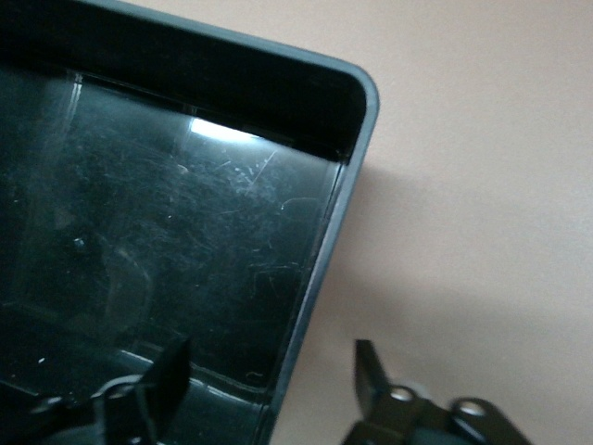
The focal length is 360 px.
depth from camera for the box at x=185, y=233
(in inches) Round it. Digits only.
9
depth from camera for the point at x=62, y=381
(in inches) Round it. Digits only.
9
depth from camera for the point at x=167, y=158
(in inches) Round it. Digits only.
9
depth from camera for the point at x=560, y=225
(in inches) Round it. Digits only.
8
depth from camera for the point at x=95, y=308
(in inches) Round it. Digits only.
10
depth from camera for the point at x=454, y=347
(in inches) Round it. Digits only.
8
